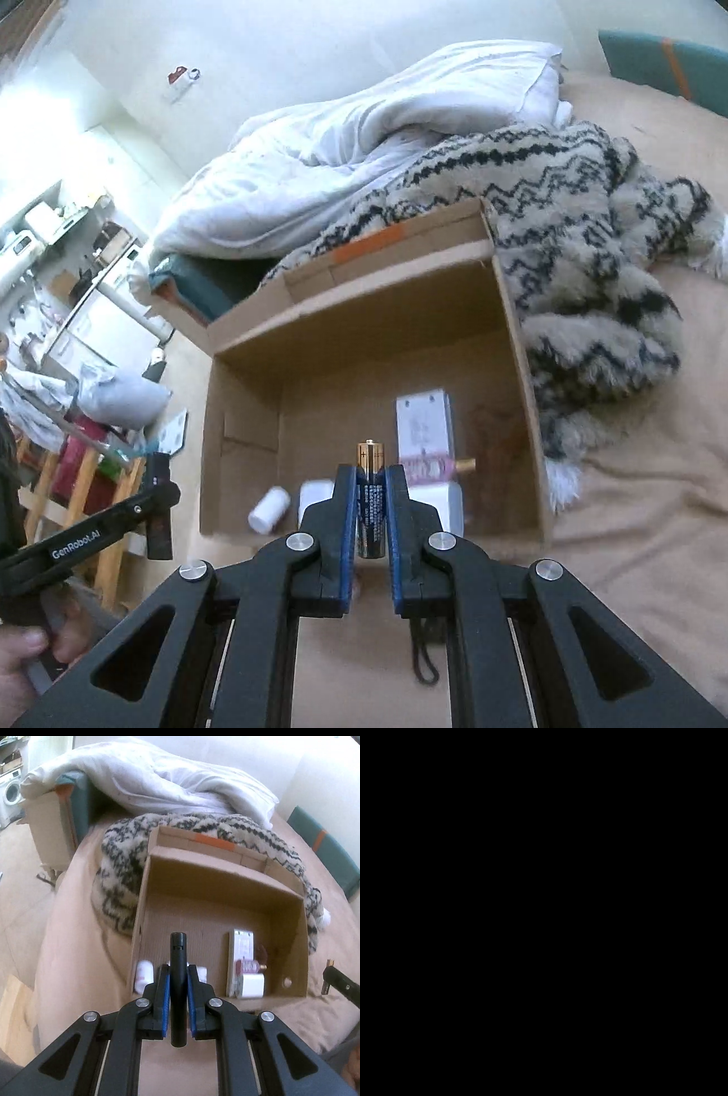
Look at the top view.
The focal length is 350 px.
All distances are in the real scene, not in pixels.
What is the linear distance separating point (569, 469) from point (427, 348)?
0.571ft

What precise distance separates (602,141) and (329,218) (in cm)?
48.0

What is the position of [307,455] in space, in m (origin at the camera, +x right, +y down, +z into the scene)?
(-0.061, 0.098, 0.361)

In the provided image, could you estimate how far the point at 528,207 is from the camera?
0.333 metres

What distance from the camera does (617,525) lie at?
17.8 cm

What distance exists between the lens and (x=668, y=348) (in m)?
0.178

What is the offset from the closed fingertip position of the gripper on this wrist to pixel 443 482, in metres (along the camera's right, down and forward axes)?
(0.054, 0.041, 0.111)

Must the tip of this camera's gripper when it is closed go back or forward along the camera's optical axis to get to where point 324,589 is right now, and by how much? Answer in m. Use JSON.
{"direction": "back", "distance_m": 0.061}

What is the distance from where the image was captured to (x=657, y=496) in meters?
0.167

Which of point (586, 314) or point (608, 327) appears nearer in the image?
point (608, 327)

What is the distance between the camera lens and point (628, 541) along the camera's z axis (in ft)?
0.545

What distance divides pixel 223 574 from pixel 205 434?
266 mm

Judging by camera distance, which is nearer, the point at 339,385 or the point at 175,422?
the point at 339,385

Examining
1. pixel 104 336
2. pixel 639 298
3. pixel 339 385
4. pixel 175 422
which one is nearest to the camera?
pixel 639 298

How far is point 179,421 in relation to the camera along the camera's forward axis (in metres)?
1.634

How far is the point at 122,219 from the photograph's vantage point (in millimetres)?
2431

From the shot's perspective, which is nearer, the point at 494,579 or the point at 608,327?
the point at 494,579

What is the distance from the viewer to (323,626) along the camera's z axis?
24.3 centimetres

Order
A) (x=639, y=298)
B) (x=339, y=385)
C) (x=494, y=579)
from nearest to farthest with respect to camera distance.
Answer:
1. (x=494, y=579)
2. (x=639, y=298)
3. (x=339, y=385)

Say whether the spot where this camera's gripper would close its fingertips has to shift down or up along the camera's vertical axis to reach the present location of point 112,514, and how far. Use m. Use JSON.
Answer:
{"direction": "down", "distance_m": 0.037}

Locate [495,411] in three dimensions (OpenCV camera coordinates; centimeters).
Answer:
(10.9, 3.9, 27.1)

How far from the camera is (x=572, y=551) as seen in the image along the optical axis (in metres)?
0.188

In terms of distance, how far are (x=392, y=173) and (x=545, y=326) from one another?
1.596 feet

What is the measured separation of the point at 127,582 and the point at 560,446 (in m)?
2.024

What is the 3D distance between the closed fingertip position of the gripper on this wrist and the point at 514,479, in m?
0.168

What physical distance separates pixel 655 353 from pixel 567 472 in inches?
4.46

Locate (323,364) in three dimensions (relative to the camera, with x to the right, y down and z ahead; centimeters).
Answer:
(-4.3, 0.0, 36.6)
